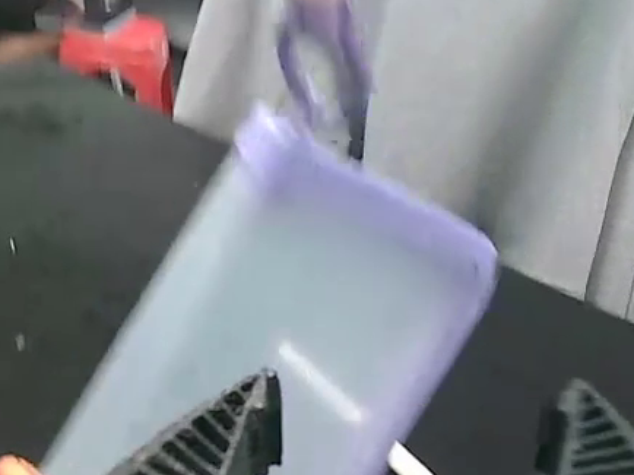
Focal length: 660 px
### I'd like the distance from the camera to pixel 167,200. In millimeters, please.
The depth is 523 millimeters.

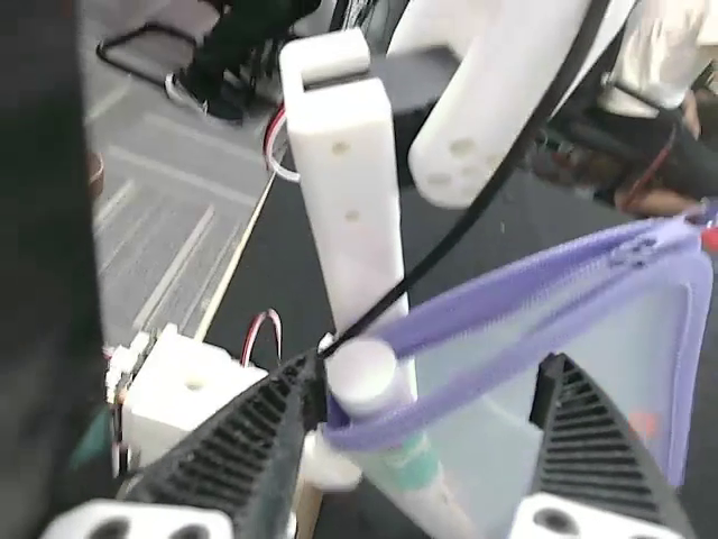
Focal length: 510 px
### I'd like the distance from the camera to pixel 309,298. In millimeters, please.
The depth is 370 millimeters.

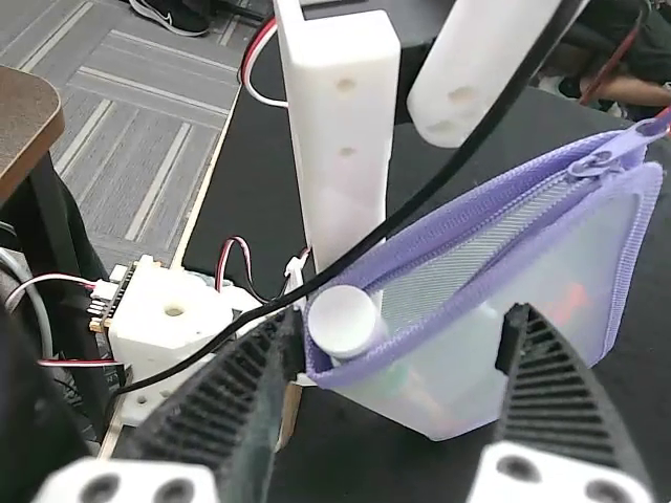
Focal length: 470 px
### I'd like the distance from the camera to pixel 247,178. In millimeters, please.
The depth is 401 millimeters.

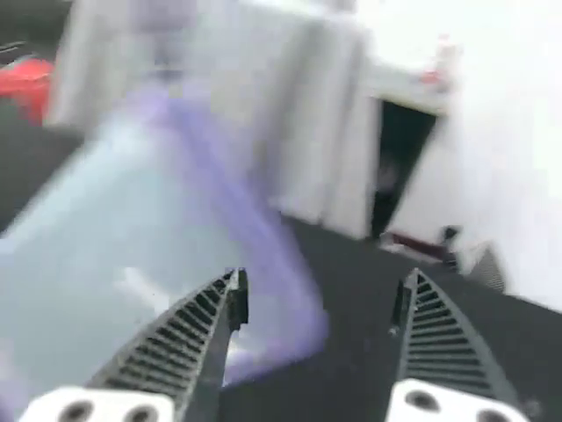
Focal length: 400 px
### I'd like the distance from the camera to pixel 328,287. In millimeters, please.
The depth is 393 millimeters.

